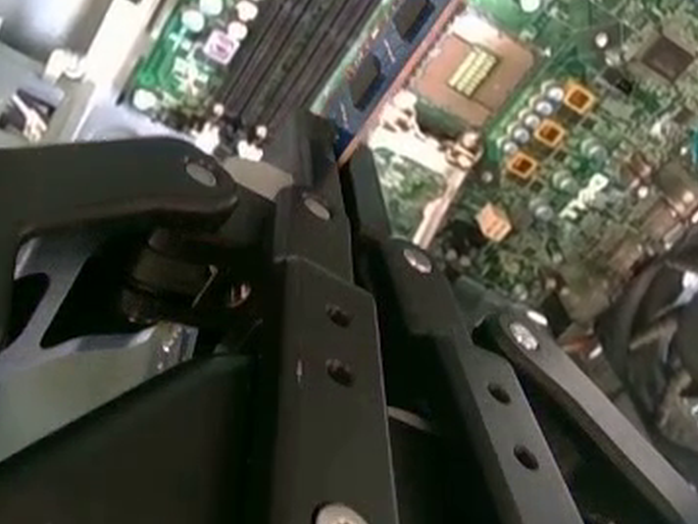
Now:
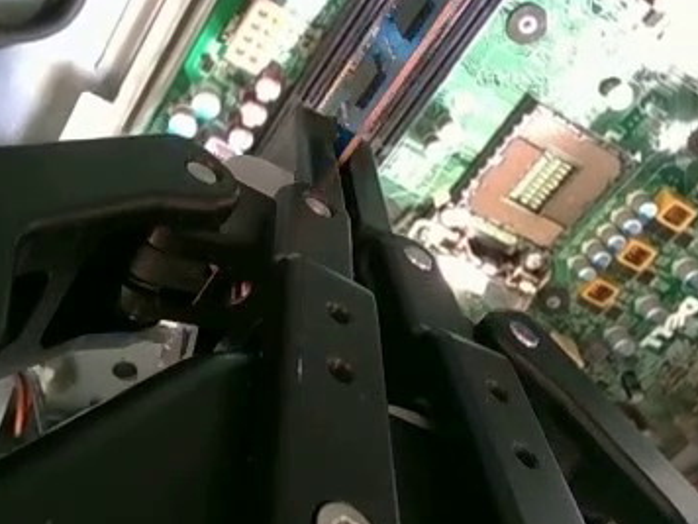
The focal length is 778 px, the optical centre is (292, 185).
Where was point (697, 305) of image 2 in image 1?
[603, 181]
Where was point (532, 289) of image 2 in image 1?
[468, 163]
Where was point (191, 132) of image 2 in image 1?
[198, 26]
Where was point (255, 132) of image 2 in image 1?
[248, 26]
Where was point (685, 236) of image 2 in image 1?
[589, 120]
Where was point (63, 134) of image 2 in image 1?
[98, 35]
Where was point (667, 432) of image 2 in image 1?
[582, 290]
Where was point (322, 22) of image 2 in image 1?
out of view
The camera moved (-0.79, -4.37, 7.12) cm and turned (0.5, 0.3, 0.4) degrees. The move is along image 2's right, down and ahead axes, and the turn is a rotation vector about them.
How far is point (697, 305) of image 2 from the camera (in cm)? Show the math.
Match in image 1: (603, 181)
Lens distortion: small
With the camera's turn undone = (603, 181) rotated by (-0.5, -0.3, -0.4) degrees = (598, 186)
Disparity in y = 186 - 305 = -119 px
Pixels from centre = 186 - 185 = 1 px
Depth = (focal length × move down - pixels from centre × move ahead) / disparity = (778 × (-4.37) - 1 × 7.12) / (-119) = (-3399.86 - 7.12) / (-119) = -3406.98 / (-119) = 28.6 cm
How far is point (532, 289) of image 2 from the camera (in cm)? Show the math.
Match in image 1: (468, 163)
Lens distortion: small
With the camera's turn undone = (468, 163) rotated by (-0.5, -0.3, -0.4) degrees = (464, 169)
Disparity in y = 169 - 289 = -120 px
Pixels from centre = 169 - 185 = -16 px
Depth = (focal length × move down - pixels from centre × move ahead) / disparity = (778 × (-4.37) - (-16) × 7.12) / (-120) = (-3399.86 - (-113.92)) / (-120) = -3285.94 / (-120) = 27.4 cm
